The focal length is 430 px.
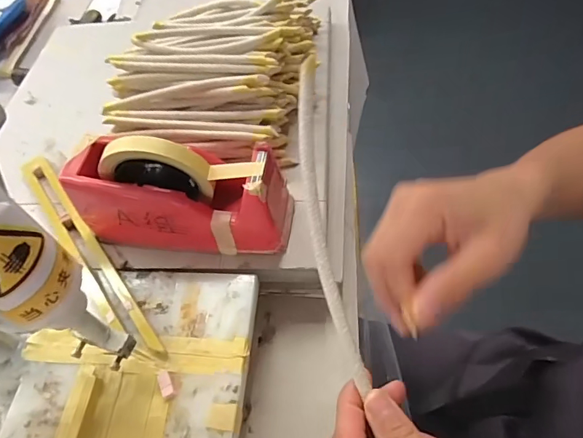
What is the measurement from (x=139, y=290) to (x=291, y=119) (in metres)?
0.259

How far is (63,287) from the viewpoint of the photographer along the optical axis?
25.6cm

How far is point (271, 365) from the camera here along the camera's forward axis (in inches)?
16.86

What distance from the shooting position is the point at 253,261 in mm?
424

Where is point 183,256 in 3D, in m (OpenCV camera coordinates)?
(-0.109, 0.038, 0.437)

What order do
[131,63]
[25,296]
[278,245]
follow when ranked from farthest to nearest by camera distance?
[131,63]
[278,245]
[25,296]

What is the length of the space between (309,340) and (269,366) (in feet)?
0.153

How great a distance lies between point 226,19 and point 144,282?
1.009 ft

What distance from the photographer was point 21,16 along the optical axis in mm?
774

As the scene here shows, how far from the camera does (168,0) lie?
74.1 cm

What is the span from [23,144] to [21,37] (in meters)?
0.334

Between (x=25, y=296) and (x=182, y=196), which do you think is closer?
(x=25, y=296)

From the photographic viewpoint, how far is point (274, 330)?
0.453m

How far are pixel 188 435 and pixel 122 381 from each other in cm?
7.7

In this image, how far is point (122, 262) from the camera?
439 millimetres

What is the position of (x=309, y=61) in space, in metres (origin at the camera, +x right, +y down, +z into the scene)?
(0.011, -0.095, 0.261)

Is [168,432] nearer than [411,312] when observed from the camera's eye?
No

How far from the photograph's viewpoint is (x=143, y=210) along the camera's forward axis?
391mm

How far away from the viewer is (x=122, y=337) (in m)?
0.343

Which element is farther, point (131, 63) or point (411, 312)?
point (131, 63)

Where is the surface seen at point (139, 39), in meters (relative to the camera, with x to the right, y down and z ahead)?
(-0.174, -0.206, 0.496)

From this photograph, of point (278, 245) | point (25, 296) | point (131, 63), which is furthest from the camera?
point (131, 63)

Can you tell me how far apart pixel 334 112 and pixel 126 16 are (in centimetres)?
41.9
